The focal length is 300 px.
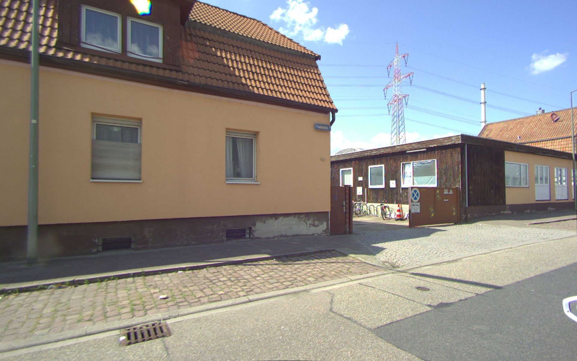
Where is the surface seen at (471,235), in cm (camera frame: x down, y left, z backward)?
(170, -603, -985)

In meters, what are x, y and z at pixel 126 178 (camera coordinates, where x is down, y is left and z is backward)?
(-0.09, 3.80, -6.87)

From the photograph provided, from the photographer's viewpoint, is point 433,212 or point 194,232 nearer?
point 194,232

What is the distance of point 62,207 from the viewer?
20.7 ft

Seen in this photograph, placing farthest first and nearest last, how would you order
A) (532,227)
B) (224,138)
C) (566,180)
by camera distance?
(566,180), (532,227), (224,138)

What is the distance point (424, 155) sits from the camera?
52.7ft

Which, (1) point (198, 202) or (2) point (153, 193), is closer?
(2) point (153, 193)

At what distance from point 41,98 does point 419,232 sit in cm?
1115

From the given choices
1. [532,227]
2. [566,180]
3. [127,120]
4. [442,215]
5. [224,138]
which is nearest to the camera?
[127,120]

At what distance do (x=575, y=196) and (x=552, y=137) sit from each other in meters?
11.6

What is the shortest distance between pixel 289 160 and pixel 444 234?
582cm

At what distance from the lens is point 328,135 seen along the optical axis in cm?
997

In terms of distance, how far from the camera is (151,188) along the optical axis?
717 centimetres

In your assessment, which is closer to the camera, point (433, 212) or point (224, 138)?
point (224, 138)

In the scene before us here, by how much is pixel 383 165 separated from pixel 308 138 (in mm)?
10299

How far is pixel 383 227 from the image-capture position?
38.7 feet

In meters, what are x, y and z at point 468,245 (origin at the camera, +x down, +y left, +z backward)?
(1.69, -4.94, -8.24)

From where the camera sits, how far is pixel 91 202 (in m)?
6.56

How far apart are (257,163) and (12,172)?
5340 millimetres

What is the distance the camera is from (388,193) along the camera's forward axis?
59.5ft

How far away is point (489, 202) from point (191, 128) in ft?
52.3

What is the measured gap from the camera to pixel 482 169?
15.8 metres

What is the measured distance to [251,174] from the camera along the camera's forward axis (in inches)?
349
